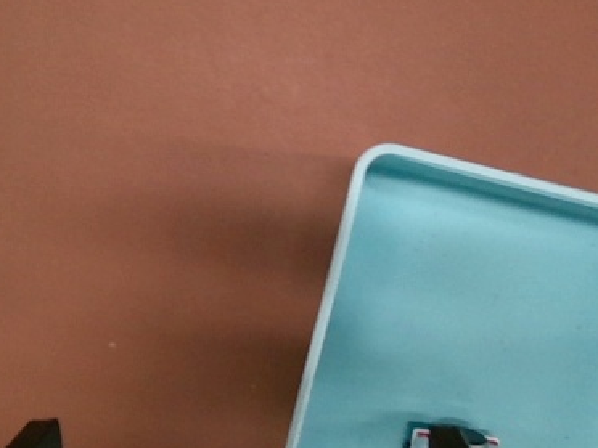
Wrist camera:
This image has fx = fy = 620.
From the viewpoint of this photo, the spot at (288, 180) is 362 mm away.
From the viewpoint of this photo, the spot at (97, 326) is 376 mm away.
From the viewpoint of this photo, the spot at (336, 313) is 370 mm away.
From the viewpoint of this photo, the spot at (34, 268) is 372 mm away.
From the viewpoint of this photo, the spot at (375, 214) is 362 mm away.
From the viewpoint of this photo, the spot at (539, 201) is 349 mm away.
